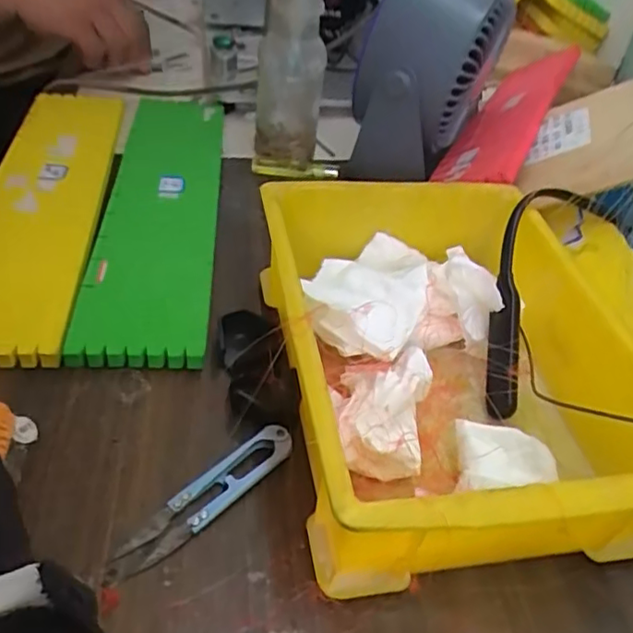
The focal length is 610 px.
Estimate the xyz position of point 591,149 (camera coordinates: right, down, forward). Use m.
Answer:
(0.207, -0.126, 0.463)

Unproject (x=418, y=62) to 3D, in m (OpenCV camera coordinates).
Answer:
(0.076, -0.190, 0.461)

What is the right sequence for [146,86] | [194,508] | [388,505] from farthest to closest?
[146,86] → [194,508] → [388,505]

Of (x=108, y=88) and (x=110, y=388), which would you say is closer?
(x=110, y=388)

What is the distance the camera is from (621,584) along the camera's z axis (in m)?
0.292

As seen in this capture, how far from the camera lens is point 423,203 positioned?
1.365 feet

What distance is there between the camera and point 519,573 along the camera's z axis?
0.291 m

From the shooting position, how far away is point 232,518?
29.9 cm

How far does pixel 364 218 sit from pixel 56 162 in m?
0.257

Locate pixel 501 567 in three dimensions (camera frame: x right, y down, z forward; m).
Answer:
(0.088, 0.119, 0.293)

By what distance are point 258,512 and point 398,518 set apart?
100 mm

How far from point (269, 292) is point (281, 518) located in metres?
0.157

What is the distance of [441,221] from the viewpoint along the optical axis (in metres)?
0.423

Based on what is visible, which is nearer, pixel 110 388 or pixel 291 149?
pixel 110 388

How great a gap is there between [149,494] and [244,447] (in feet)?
0.170

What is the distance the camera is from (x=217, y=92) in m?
0.610

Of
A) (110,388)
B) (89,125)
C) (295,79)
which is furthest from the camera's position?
(89,125)

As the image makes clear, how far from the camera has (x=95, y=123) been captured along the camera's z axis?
591mm

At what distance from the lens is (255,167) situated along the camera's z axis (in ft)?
1.848

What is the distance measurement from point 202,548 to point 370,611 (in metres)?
0.081

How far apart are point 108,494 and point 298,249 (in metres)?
0.200

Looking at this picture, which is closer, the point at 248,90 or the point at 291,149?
the point at 291,149

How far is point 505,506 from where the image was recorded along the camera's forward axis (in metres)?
0.235
